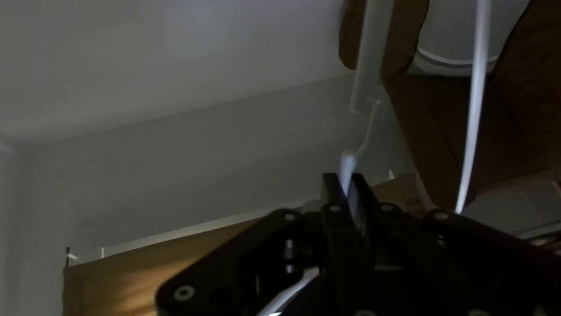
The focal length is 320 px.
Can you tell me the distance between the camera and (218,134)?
1680 mm

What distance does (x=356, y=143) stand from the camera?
1.610 m

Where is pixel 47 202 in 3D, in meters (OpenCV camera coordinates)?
(-1.194, 0.221, 1.631)

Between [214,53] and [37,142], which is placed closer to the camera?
[214,53]

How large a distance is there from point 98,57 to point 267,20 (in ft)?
2.415

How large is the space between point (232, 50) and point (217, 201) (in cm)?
71.2

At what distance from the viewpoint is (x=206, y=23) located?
1.351m

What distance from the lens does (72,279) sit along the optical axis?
1376 millimetres

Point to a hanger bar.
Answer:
[474, 109]

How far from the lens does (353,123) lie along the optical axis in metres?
1.651

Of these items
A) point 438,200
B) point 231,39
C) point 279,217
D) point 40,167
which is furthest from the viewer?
point 40,167

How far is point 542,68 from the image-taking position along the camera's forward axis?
948 mm

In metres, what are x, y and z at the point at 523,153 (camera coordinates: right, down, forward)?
(0.823, -0.020, 1.101)

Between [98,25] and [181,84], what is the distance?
0.425 m

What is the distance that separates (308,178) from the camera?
61.38 inches

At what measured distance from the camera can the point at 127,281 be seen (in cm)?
135.2

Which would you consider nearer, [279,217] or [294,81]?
[279,217]

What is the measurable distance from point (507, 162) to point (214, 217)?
3.952ft
